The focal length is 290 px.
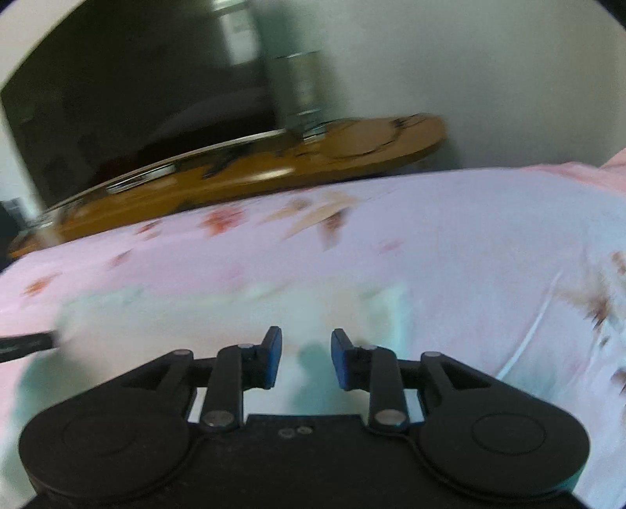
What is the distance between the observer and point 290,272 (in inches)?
10.89

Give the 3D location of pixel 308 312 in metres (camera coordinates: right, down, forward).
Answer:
(0.003, 0.038, 0.235)

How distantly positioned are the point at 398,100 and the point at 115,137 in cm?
97.8

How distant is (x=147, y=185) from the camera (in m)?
0.879

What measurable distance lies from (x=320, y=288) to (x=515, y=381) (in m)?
0.177

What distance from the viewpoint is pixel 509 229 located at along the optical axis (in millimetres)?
260

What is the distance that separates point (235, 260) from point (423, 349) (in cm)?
20.9

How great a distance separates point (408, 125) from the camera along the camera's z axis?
31.57 inches

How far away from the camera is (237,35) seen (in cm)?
56.2

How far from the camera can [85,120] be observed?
27.75 inches

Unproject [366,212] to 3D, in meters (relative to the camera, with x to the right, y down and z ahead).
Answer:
(0.071, -0.061, 0.328)

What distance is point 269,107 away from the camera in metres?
0.704

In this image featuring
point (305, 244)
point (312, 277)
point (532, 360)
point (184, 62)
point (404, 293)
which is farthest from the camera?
point (184, 62)

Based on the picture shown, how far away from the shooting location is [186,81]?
0.652 metres

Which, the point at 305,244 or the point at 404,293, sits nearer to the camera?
the point at 404,293

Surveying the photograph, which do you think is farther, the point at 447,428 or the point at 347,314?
the point at 347,314

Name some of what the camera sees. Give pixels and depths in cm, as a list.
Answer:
- white wall (489, 78): 73.9 cm

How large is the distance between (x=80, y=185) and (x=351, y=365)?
4.083ft
